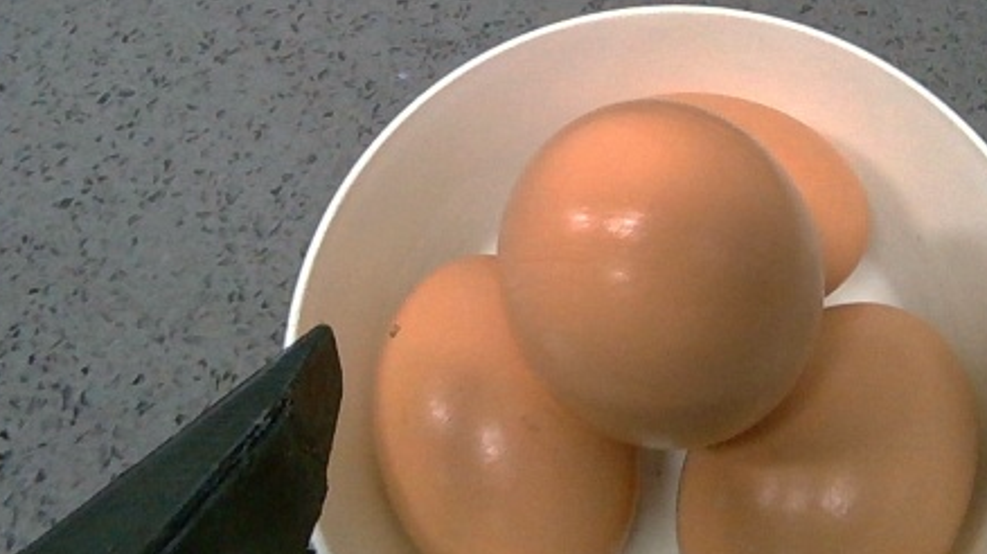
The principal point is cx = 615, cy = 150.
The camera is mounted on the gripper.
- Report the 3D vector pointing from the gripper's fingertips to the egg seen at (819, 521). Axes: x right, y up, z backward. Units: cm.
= 1.9, -2.7, -2.0
